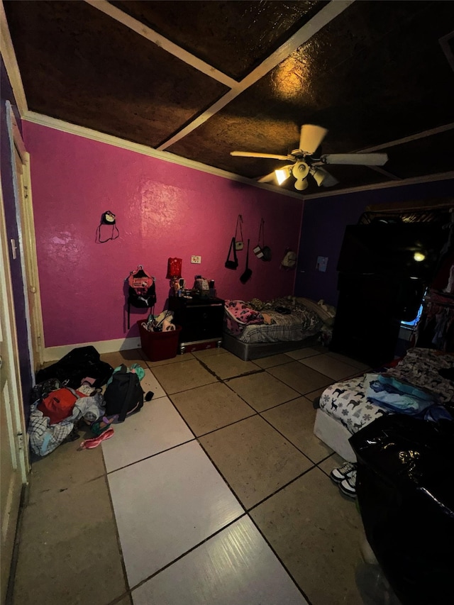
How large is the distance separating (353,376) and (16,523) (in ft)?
10.5

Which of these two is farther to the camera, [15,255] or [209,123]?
[209,123]

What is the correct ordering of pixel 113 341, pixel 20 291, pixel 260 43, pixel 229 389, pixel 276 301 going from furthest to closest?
pixel 276 301 → pixel 113 341 → pixel 229 389 → pixel 20 291 → pixel 260 43

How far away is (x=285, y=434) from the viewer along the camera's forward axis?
192cm

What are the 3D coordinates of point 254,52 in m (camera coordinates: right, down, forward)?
(0.17, -1.52, 1.44)

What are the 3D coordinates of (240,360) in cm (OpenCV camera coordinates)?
(19, 79, 318)

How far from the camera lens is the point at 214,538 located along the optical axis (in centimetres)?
118

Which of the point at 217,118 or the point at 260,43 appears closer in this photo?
the point at 260,43

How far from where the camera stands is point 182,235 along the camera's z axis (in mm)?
3451

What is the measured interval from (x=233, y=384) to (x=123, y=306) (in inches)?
70.5

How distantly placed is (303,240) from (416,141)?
98.8 inches

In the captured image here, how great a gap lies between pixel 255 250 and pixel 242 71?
2.76 metres

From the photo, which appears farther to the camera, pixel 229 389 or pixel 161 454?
pixel 229 389

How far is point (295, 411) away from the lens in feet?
7.27

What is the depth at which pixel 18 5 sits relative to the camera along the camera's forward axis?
123cm

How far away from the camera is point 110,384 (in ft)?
6.63

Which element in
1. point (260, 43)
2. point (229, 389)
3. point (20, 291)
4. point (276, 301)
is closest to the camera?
point (260, 43)

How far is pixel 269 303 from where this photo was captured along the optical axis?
14.0ft

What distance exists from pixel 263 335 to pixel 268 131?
2.34 metres

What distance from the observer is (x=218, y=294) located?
405cm

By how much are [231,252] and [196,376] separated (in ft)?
7.25

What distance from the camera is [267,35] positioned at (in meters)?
1.32

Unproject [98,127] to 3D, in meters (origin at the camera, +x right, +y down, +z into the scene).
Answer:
(-1.39, -1.89, 2.54)
